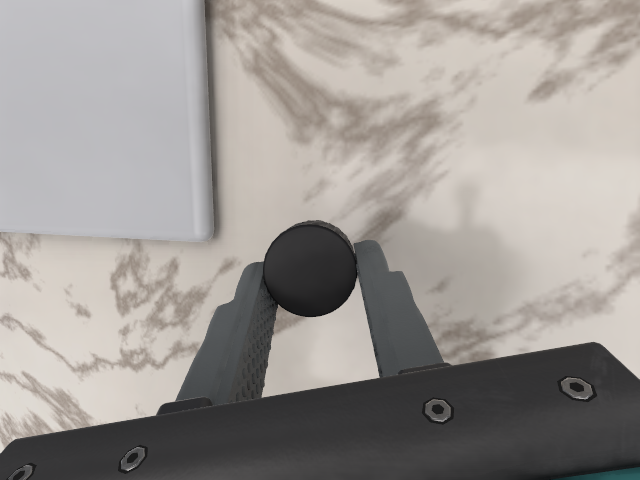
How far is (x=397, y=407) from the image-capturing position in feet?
0.186

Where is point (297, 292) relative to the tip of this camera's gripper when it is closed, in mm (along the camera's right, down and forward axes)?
(-6, 7, -17)

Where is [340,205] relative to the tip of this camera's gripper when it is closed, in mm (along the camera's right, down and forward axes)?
(15, -36, 72)

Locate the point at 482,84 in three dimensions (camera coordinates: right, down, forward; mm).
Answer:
(86, -83, 187)

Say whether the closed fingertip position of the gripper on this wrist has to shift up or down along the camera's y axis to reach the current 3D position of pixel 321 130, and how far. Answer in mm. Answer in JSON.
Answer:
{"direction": "up", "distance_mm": 83}

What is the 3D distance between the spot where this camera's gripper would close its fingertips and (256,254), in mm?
108

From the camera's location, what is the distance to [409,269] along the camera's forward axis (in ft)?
0.698

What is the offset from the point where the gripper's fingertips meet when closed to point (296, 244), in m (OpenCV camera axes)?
(-0.007, -0.012, -0.020)

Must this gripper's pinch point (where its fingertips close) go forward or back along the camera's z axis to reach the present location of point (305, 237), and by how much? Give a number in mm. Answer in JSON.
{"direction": "back", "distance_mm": 20}

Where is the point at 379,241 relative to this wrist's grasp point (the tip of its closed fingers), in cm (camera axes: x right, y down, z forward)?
(3.9, -1.3, 6.5)

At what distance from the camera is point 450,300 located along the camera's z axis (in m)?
0.206

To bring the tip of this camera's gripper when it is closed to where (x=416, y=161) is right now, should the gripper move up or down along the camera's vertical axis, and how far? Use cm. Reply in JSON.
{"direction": "up", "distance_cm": 5.9}

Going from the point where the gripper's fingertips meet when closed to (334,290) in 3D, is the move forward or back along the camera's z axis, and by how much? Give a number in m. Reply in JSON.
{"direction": "back", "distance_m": 0.018}

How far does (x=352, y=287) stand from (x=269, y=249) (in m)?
0.035

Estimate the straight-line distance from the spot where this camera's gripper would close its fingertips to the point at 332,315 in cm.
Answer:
9.1

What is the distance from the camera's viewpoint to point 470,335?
0.204 m

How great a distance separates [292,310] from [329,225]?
0.037m

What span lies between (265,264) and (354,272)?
0.111ft

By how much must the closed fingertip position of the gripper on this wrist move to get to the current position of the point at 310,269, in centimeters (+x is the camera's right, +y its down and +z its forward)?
(-0.1, -0.2, -1.9)

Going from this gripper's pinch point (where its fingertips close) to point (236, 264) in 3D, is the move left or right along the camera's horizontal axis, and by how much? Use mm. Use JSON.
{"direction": "left", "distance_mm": 59}
